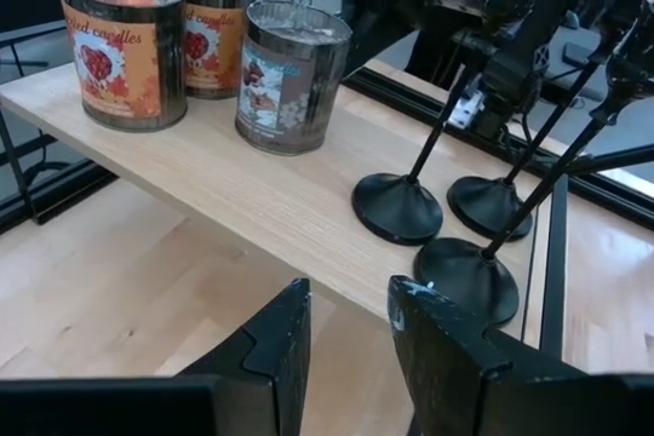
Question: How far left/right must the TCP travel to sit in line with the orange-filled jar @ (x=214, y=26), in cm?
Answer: left 8.3

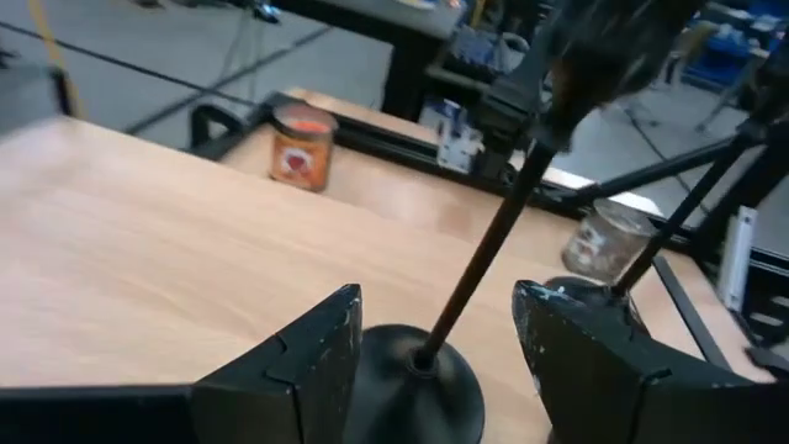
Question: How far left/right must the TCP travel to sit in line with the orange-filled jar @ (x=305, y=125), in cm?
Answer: left 12.1

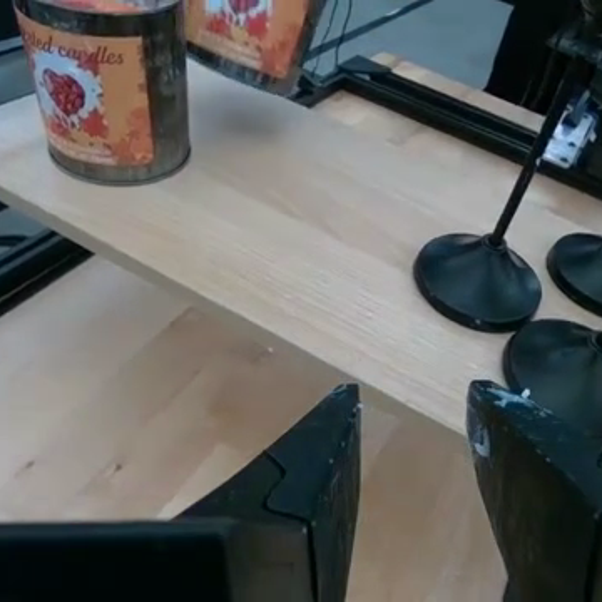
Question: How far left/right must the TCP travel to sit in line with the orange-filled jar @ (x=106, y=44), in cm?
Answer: left 12.2

